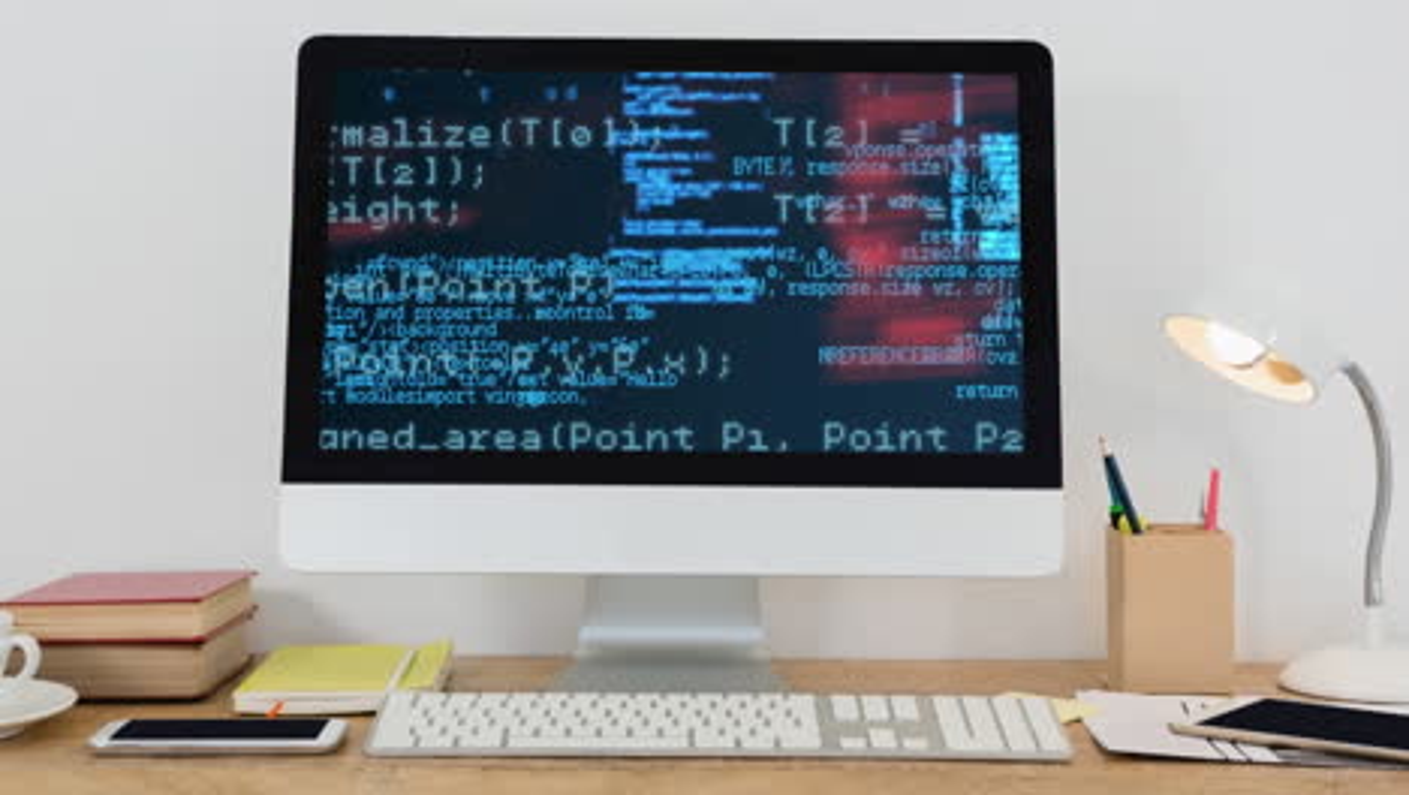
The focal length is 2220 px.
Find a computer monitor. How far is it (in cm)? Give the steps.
Position in the image: (672, 314)
Endpoints: (293, 314), (1052, 320)
Size in the image = sqrt((1052 - 293)^2 + (320 - 314)^2) = 759 px
True size ≈ 50.3 cm
Distance from the camera = focal length * true size / size in the image = 2220 * 50.3 / 759 = 147.1 cm
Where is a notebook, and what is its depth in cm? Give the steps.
Position in the image: (341, 676)
Endpoints: (236, 691), (450, 660)
Size in the image = sqrt((450 - 236)^2 + (691 - 660)^2) = 216 px
True size ≈ 14.4 cm
Distance from the camera = focal length * true size / size in the image = 2220 * 14.4 / 216 = 148.0 cm
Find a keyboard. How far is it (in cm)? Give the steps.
Position in the image: (712, 724)
Endpoints: (374, 724), (1061, 730)
Size in the image = sqrt((1061 - 374)^2 + (730 - 724)^2) = 687 px
True size ≈ 41.6 cm
Distance from the camera = focal length * true size / size in the image = 2220 * 41.6 / 687 = 134.4 cm
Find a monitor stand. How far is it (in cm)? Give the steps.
Position in the image: (672, 636)
Endpoints: (579, 636), (763, 636)
Size in the image = 763 - 579 = 184 px
True size ≈ 12.5 cm
Distance from the camera = focal length * true size / size in the image = 2220 * 12.5 / 184 = 150.8 cm
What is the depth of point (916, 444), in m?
1.461
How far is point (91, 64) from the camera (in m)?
1.666
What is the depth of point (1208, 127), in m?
1.665
